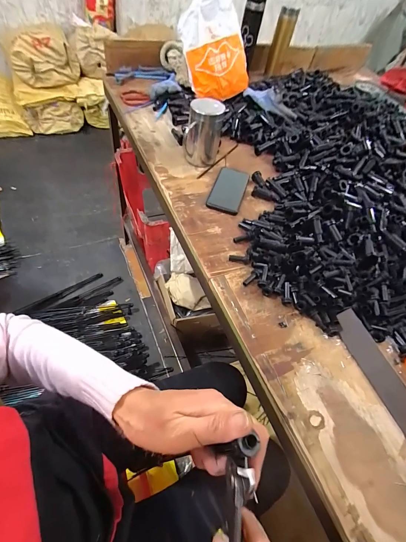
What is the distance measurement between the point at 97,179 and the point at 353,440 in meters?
1.975

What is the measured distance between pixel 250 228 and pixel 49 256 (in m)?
1.168

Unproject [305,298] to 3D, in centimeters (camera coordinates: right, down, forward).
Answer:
(17.4, 5.6, 47.2)

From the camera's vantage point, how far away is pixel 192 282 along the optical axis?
3.383ft

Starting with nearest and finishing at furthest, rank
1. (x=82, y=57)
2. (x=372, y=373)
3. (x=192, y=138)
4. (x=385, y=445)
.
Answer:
(x=385, y=445), (x=372, y=373), (x=192, y=138), (x=82, y=57)

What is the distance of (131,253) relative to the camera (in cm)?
146.9

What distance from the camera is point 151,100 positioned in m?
0.882

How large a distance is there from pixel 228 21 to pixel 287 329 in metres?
0.878

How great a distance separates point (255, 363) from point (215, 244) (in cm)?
25.1

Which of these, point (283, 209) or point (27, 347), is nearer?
point (27, 347)

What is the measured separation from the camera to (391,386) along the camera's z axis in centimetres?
39.9

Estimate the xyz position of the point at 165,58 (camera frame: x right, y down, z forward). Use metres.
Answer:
(-0.134, -0.687, 1.001)

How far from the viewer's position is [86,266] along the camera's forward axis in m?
1.342

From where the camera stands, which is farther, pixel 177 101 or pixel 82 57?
pixel 82 57

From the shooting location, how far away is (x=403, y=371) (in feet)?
1.442

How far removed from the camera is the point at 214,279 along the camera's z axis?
0.497 meters

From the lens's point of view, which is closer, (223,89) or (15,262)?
(223,89)

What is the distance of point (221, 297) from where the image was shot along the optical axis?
1.568ft

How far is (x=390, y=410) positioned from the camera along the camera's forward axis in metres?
0.385

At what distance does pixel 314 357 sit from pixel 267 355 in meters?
0.077

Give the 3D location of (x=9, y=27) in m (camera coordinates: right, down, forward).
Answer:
(-1.355, -1.643, 2.025)

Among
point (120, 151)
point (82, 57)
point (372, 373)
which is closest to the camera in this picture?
point (372, 373)

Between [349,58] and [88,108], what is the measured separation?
156.6 centimetres
